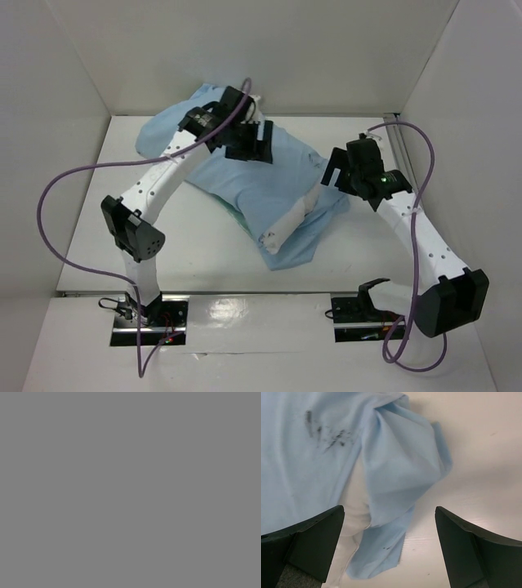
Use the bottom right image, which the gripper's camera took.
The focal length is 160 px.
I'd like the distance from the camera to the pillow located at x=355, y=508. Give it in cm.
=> Maybe 20.8cm.
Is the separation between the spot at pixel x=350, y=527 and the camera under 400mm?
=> Yes
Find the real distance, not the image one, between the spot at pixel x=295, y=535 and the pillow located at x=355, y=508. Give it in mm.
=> Somewhere around 129mm.
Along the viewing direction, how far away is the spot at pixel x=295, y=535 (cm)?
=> Depth: 7.9cm.
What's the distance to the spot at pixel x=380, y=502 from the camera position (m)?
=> Around 0.213m.
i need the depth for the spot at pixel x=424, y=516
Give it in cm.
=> Its depth is about 32.8cm.
